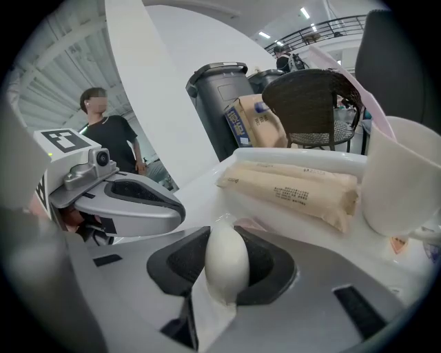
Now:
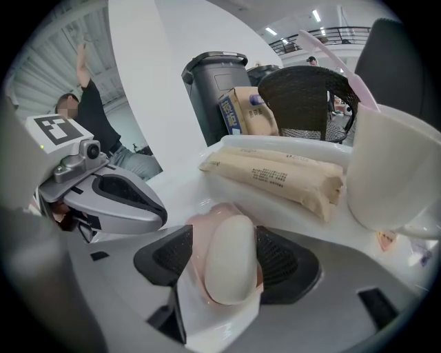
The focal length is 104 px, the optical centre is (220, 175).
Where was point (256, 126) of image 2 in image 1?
[264, 133]
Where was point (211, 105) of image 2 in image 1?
[217, 116]
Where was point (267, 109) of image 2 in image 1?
[272, 115]
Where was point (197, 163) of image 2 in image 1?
[213, 179]
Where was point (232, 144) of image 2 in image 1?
[246, 158]
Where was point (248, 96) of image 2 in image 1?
[253, 104]
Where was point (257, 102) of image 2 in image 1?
[262, 109]
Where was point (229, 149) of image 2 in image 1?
[244, 163]
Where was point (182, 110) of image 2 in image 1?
[190, 124]
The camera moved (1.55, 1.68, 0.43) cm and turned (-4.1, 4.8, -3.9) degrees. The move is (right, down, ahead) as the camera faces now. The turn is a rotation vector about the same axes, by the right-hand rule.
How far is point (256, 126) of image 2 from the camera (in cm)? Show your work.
Same point in image 1: (264, 133)
Lens distortion: small
With the camera's turn undone = (264, 133) rotated by (4.1, -4.8, 3.9) degrees = (258, 128)
Disparity in x = 258 − 256 = 2 px, too small to triangulate
Estimated depth ≈ 61.5 cm
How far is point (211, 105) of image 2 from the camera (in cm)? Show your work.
Same point in image 1: (217, 116)
Lens distortion: too large to triangulate
Estimated depth ≈ 65.8 cm
